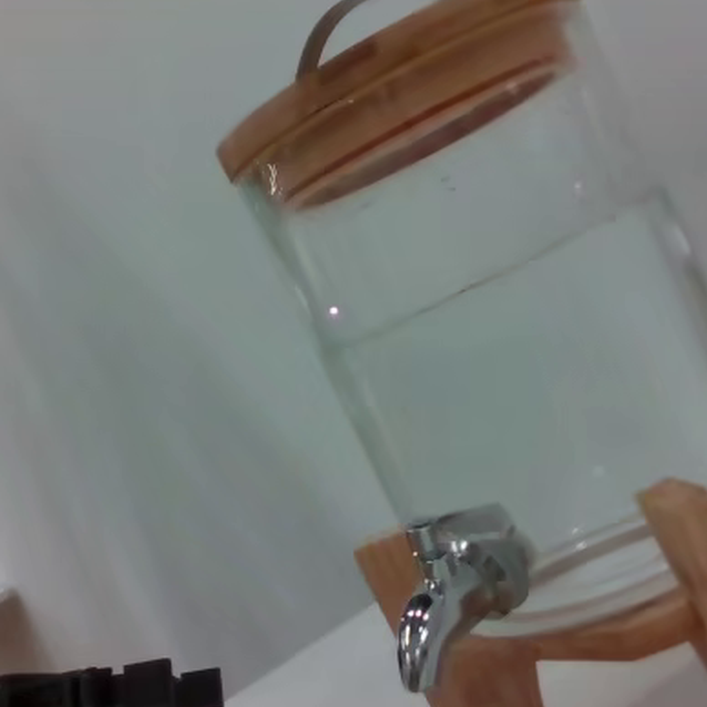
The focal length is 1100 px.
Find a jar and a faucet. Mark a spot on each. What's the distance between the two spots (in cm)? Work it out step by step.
Jar: pixel (532, 358), depth ~ 39.6 cm
Faucet: pixel (474, 558), depth ~ 40.6 cm
Gap across the image ~ 7.6 cm
Depth gap = 40.6 - 39.6 = 1.0 cm
Total distance = sqrt(gap across the image**2 + depth gap**2) = sqrt(7.6**2 + 1.0**2) = 7.7 cm
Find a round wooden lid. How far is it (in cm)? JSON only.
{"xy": [361, 113], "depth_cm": 38.7}
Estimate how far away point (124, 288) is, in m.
1.03
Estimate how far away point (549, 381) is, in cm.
39.6
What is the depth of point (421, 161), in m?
0.39
